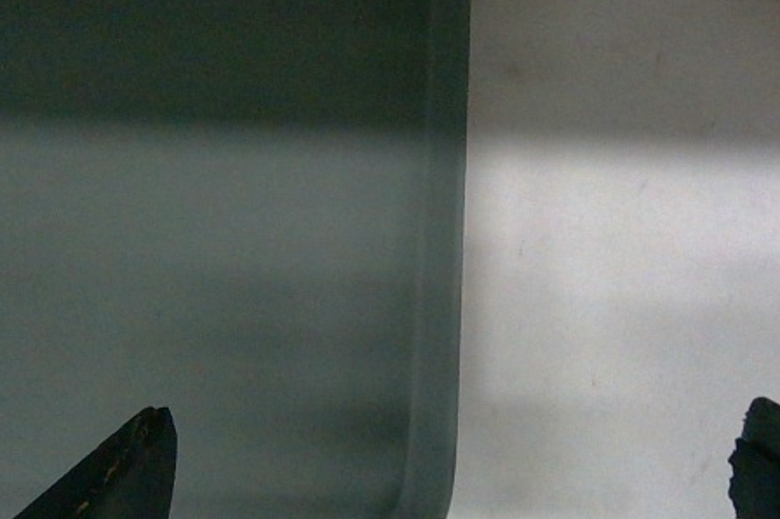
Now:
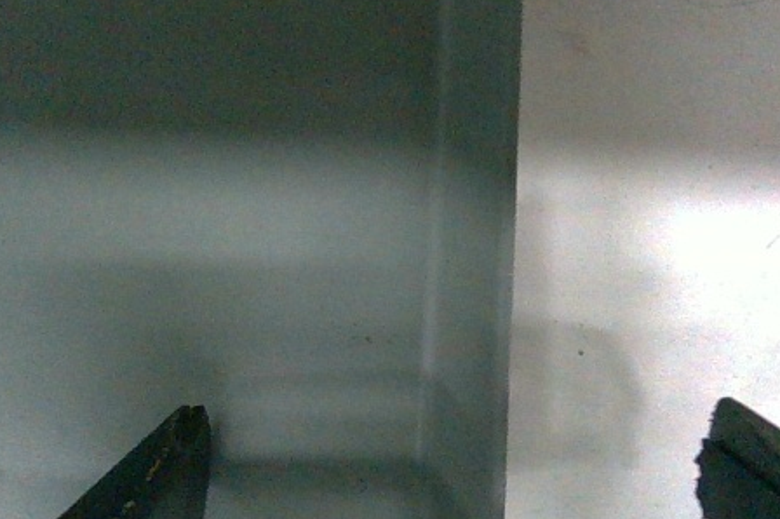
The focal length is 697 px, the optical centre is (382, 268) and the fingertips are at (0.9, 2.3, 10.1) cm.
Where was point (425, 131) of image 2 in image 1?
[418, 129]
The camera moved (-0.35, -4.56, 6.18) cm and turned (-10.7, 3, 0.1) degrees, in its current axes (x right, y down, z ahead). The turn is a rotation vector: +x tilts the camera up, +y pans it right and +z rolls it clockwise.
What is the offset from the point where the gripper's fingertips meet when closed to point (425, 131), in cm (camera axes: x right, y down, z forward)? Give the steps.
Match in image 1: (418, 129)
Lens distortion: small
Without the rotation = (418, 129) rotated by (10.7, -3, -0.1) degrees = (382, -13)
Parallax in y = -13 − 131 = -144 px
Pixels from centre = -13 − 268 = -281 px
Depth = (focal length × move down − pixels from centre × move ahead) / parallax = (697 × (-4.56) − (-281) × 6.18) / (-144) = (-3178.32 − (-1736.58)) / (-144) = -1441.74 / (-144) = 10.0 cm
Right of the camera = (x − centre x) × depth / focal length = (425 − 382) × 10.0 / 697 = 0.6 cm
Down from the camera = (y − centre y) × depth / focal length = (131 − 268) × 10.0 / 697 = -2.0 cm
From the fingertips = (right, down, depth) − fingertips = (0.6, -2.0, 10.0) − (0.9, 2.3, 10.1) = (-0.3, -4.3, -0.1) cm
Would closing now pinch that exact spot? no
